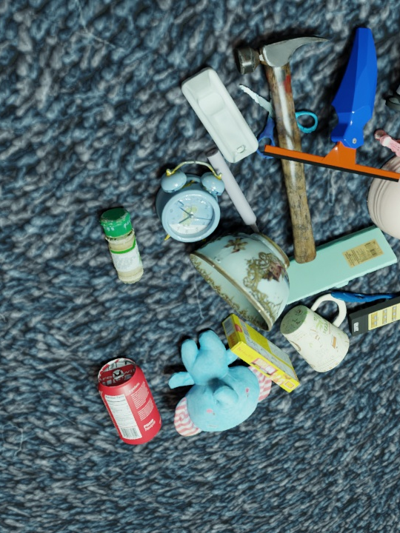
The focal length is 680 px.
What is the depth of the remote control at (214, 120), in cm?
89.8
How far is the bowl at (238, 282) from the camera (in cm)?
98.5
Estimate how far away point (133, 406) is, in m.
1.068
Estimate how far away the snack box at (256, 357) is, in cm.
111.7
